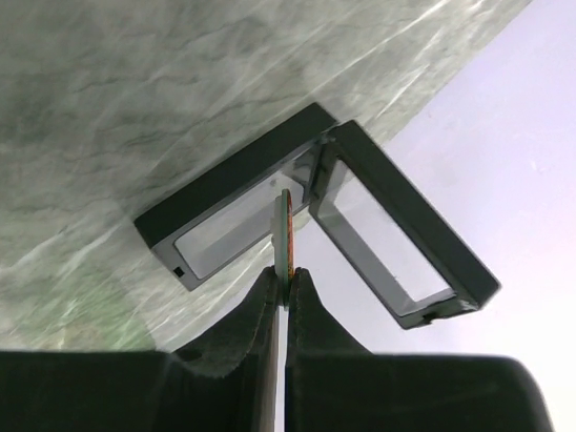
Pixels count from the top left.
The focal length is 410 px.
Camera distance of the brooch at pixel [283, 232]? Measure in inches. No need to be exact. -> 5 inches.
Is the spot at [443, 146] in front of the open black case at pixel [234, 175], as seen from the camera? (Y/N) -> N.
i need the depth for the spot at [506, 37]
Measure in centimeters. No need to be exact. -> The spot at [506, 37] sits about 25 centimeters away.
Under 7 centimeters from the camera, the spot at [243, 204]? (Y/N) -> N.
